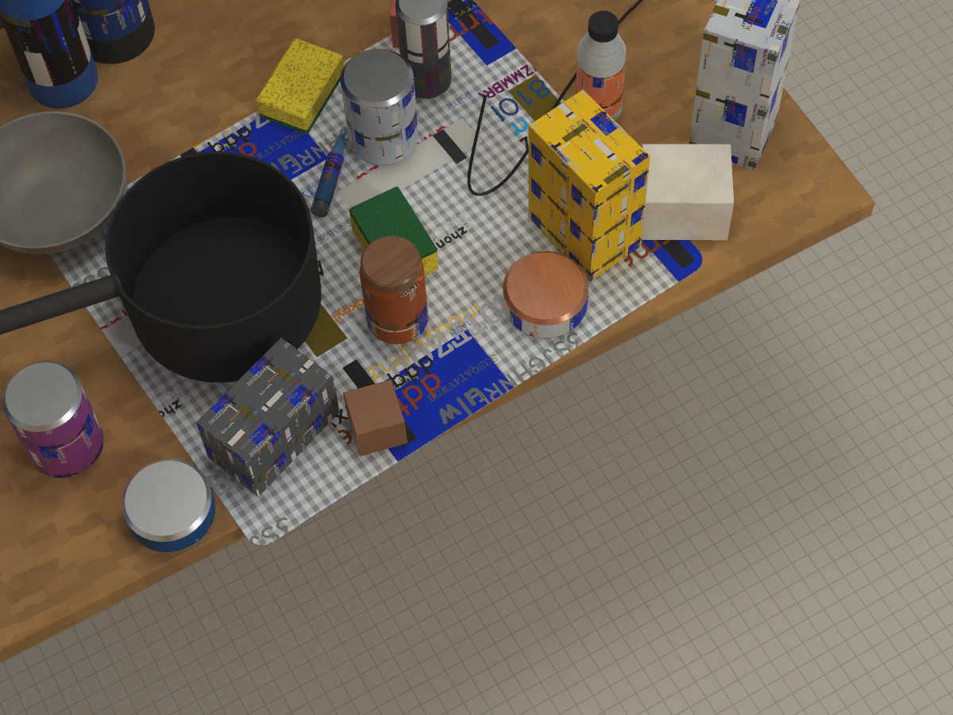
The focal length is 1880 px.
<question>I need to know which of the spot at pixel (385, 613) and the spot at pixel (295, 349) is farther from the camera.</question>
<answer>The spot at pixel (385, 613).</answer>
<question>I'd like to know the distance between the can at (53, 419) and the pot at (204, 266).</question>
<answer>0.9 feet.</answer>
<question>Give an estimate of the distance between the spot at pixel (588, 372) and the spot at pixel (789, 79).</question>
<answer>1.9 feet.</answer>
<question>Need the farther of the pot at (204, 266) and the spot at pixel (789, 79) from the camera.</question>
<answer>The spot at pixel (789, 79).</answer>
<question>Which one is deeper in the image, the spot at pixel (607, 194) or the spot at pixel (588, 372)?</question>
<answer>The spot at pixel (588, 372).</answer>
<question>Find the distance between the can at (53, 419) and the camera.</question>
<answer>5.6 feet.</answer>
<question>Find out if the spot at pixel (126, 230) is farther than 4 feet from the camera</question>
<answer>Yes.</answer>
